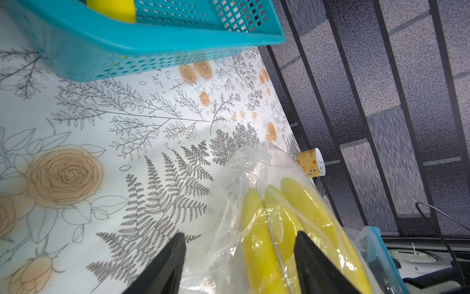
[request] Are the gripper fingertips closer than 18 centimetres to the teal basket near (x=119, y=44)?
[reply] yes
